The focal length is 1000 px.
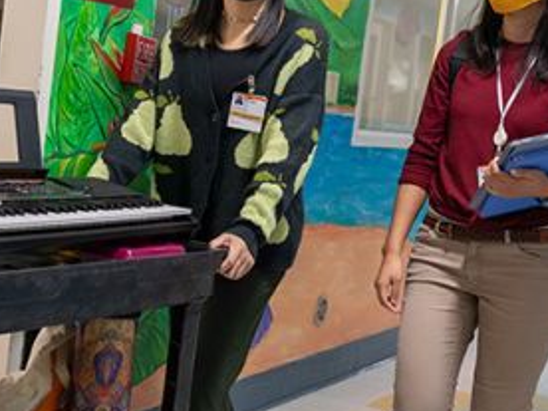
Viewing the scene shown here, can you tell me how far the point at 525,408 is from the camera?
2.25 meters

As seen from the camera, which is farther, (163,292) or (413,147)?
(413,147)

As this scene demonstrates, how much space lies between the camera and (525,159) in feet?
6.46

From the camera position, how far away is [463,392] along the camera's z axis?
449cm

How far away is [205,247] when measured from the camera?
2026 millimetres

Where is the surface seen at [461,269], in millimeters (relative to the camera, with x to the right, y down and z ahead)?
(417, 142, 2268)

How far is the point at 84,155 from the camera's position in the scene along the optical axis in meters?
2.80

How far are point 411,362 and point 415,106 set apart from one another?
2994 mm

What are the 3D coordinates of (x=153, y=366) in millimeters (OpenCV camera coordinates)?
(-381, 509, 3157)

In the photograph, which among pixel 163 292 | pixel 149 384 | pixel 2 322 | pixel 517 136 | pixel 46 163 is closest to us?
pixel 2 322

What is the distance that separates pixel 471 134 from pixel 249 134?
0.50 metres

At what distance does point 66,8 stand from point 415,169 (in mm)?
1011

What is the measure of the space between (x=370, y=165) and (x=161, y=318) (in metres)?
1.71

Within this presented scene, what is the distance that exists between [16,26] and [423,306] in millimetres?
1286

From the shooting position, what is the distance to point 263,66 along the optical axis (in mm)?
2315

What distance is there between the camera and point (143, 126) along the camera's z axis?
2.38m

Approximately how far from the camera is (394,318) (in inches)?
202

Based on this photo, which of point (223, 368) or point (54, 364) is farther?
point (223, 368)

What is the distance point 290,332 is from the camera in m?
3.98

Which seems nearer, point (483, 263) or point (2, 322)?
point (2, 322)

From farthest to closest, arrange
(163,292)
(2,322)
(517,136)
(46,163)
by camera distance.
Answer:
(46,163), (517,136), (163,292), (2,322)

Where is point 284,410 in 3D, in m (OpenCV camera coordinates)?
(0.04, 0.79, 3.89)

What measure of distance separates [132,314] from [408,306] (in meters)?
0.71
